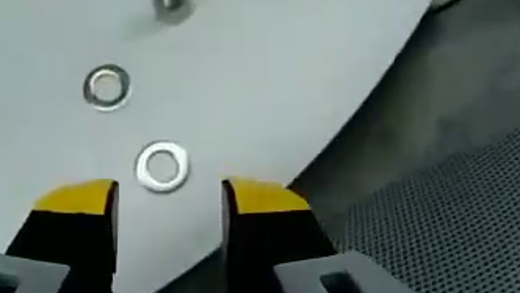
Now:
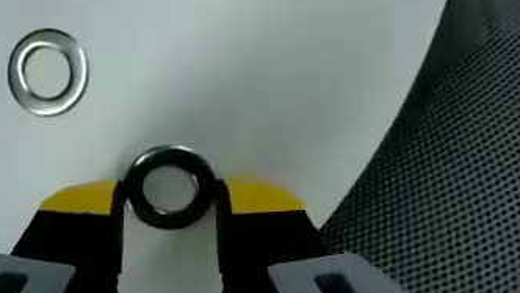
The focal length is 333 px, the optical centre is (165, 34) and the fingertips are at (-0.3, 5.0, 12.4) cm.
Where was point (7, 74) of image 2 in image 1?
[83, 84]
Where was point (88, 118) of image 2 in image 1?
[128, 116]
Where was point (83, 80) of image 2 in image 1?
[129, 96]
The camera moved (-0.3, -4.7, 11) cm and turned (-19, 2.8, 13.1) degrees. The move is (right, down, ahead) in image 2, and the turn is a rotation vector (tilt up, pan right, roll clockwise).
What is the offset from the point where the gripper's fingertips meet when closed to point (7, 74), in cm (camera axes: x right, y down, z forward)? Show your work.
In image 1: (83, 84)
Lens distortion: significant, but it mostly cancels in the depth
With the camera's turn undone = (83, 84) rotated by (19, -2.8, -13.1) degrees = (67, -7)
Parallax in y = -7 - 74 = -81 px
Pixels from centre = -7 - 34 = -41 px
Depth = (focal length * move down - pixels from centre * move ahead) / parallax = (333 * (-4.7) - (-41) * 11) / (-81) = (-1565.1 - (-451)) / (-81) = -1114.1 / (-81) = 13.8 cm
Right of the camera ≈ -7.2 cm
Down from the camera ≈ 1.8 cm
Offset = (right, down, depth) - fingertips = (-7.2, 1.8, 13.8) - (-0.3, 5.0, 12.4) = (-6.9, -3.2, 1.4) cm
Between the fingers? no
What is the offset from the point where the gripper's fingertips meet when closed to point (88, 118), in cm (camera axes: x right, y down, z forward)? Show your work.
In image 1: (128, 116)
Lens distortion: small
With the camera's turn undone = (128, 116) rotated by (19, -2.8, -13.1) degrees = (119, 13)
Parallax in y = 13 - 118 = -105 px
Pixels from centre = 13 - 34 = -21 px
Depth = (focal length * move down - pixels from centre * move ahead) / parallax = (333 * (-4.7) - (-21) * 11) / (-105) = (-1565.1 - (-231)) / (-105) = -1334.1 / (-105) = 12.7 cm
Right of the camera ≈ -3.1 cm
Down from the camera ≈ 3.4 cm
Offset = (right, down, depth) - fingertips = (-3.1, 3.4, 12.7) - (-0.3, 5.0, 12.4) = (-2.8, -1.6, 0.3) cm
Between the fingers? maybe
